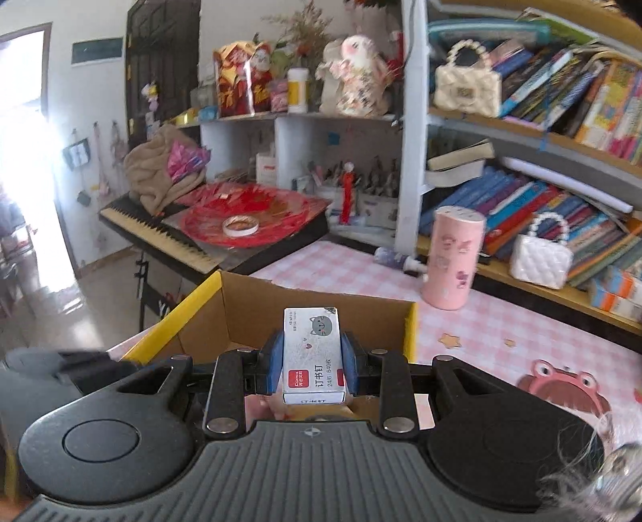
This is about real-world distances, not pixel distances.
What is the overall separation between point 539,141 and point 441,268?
0.984ft

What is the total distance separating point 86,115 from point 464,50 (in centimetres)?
251.4

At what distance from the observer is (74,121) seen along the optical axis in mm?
1565

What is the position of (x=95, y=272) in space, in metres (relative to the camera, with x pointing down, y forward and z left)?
(0.042, 2.089, 1.849)

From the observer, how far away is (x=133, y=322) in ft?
5.112

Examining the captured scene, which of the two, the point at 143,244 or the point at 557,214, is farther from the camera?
the point at 143,244

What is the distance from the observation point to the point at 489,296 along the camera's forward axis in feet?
1.689

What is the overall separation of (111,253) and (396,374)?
9.094 ft

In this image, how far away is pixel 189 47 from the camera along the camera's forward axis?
47.88 inches

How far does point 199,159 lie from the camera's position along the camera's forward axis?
3.327 feet

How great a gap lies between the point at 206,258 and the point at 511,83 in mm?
727

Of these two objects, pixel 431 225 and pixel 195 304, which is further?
pixel 431 225

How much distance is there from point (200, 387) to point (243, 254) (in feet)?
1.671

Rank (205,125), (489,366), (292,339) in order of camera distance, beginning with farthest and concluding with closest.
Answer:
(205,125) → (489,366) → (292,339)

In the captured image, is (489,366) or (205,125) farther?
(205,125)

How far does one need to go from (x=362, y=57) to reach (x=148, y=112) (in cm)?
184.9

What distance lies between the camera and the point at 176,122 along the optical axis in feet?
3.641

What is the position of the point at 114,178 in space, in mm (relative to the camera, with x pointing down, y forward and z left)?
(-727, 2009, 1622)

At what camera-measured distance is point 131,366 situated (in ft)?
0.562

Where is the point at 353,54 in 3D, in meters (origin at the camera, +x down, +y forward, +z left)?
(-0.422, 0.482, -0.084)

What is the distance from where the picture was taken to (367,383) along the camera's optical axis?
0.298 feet

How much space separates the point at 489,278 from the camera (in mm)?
534

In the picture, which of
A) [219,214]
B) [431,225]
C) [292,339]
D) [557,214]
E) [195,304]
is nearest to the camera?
[292,339]
